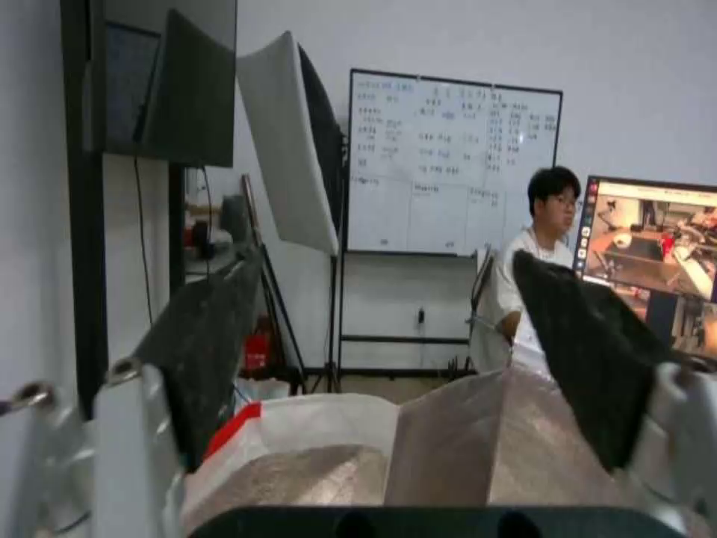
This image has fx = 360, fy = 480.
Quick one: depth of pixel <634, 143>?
about 2985 millimetres
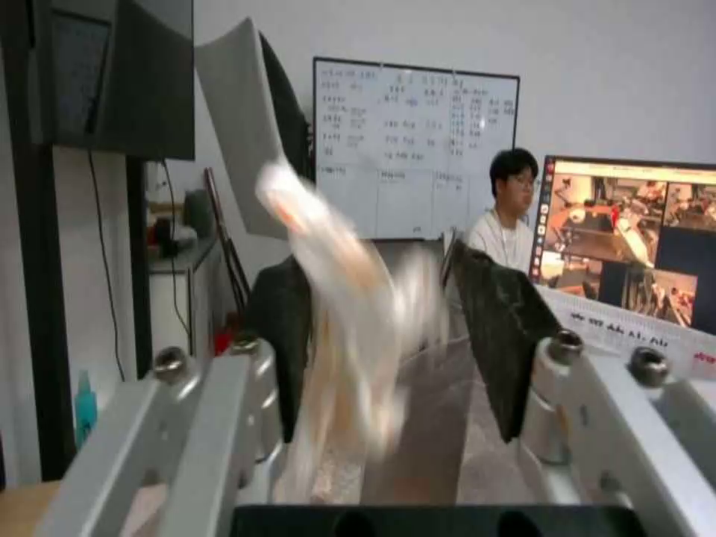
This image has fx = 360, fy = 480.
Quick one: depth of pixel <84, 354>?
about 1039 millimetres
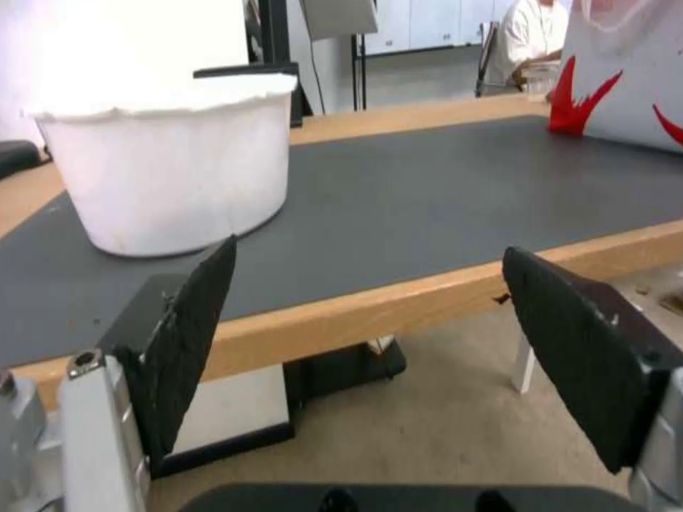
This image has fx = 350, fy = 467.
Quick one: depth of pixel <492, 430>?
about 1109 millimetres
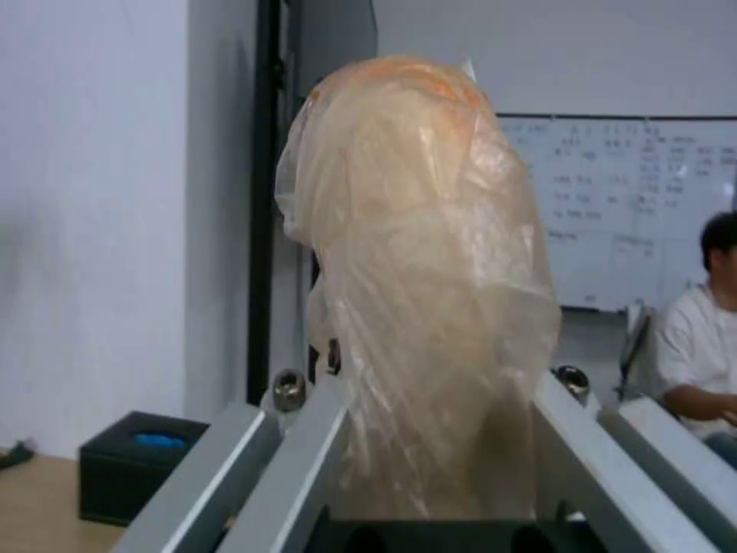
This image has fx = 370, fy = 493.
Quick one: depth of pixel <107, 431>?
about 658 millimetres
